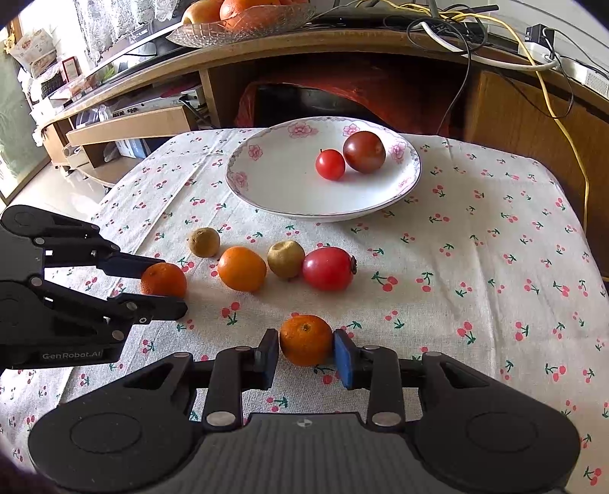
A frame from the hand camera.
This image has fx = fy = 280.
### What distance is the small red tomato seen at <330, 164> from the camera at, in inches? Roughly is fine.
10 inches

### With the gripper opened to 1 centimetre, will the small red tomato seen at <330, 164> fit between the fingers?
no

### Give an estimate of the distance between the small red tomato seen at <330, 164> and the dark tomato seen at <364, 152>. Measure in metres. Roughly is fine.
0.03 metres

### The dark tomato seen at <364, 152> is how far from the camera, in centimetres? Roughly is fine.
24 centimetres

